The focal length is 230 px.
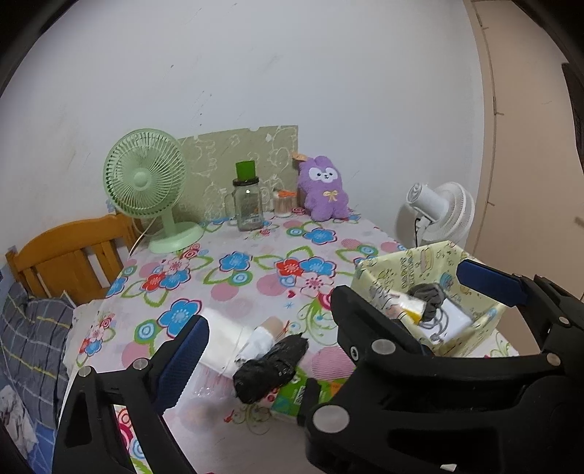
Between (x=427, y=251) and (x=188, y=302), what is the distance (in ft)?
1.353

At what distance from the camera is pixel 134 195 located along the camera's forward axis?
0.398 m

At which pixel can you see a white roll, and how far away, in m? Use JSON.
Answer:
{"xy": [256, 341], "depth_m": 0.252}

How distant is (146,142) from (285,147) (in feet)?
1.417

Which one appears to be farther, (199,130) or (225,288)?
(199,130)

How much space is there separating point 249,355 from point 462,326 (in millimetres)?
317

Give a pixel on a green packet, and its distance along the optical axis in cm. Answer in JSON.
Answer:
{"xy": [298, 392], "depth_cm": 20.7}

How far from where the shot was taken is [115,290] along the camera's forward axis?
0.389 meters

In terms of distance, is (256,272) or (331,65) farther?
(331,65)

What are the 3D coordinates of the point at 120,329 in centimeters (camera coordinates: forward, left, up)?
(29.6, 31.0, -13.3)

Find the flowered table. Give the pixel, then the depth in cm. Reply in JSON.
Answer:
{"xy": [256, 263], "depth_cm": 47.1}

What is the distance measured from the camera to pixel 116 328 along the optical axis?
29.6cm

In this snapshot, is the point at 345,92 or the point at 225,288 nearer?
the point at 225,288

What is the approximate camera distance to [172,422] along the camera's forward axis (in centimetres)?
17.9

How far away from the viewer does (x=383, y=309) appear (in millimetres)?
222

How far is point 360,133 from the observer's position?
2.277ft

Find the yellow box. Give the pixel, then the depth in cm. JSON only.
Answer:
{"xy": [409, 263], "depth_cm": 30.2}

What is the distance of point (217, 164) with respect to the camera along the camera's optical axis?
635 millimetres

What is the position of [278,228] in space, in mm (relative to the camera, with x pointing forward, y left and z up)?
(617, 43, 73)

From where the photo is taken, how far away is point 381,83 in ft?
1.986

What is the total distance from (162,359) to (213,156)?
2.222 ft
